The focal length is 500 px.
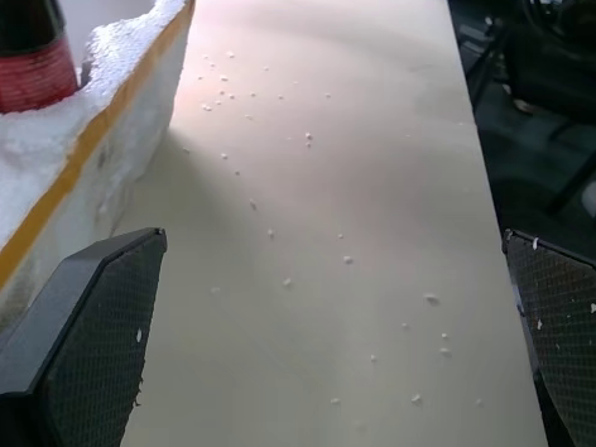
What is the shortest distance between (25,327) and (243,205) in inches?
9.61

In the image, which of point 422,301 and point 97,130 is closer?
point 97,130

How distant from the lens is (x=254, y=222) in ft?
0.983

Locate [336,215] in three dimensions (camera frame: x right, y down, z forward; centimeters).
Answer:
(2.5, -0.5, 32.1)

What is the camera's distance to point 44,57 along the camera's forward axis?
18.5 cm

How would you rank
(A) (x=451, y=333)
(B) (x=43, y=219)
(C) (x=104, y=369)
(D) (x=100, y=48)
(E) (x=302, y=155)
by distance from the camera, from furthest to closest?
(E) (x=302, y=155), (A) (x=451, y=333), (D) (x=100, y=48), (B) (x=43, y=219), (C) (x=104, y=369)

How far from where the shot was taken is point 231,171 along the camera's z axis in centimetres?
32.5

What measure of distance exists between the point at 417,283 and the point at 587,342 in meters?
0.226

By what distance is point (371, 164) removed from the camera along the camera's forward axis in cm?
36.8

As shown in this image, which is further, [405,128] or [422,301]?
[405,128]

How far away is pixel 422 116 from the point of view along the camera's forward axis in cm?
43.0

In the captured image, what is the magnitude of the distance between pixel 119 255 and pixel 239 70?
13.86 inches

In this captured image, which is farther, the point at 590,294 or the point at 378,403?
the point at 378,403

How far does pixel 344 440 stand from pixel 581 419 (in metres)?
0.163

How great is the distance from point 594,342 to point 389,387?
18.5cm

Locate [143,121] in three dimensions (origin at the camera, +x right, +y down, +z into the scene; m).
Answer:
(-0.081, -0.053, 0.258)

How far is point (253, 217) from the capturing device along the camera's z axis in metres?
0.302

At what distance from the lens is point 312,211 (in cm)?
31.9

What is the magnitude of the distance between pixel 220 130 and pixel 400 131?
0.491 ft

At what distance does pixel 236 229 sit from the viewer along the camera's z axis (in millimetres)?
293

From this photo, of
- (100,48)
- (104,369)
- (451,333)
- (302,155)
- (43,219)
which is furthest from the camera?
(302,155)

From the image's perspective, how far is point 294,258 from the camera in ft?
0.947

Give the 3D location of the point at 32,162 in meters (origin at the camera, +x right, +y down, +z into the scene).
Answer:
(-0.092, -0.021, 0.169)
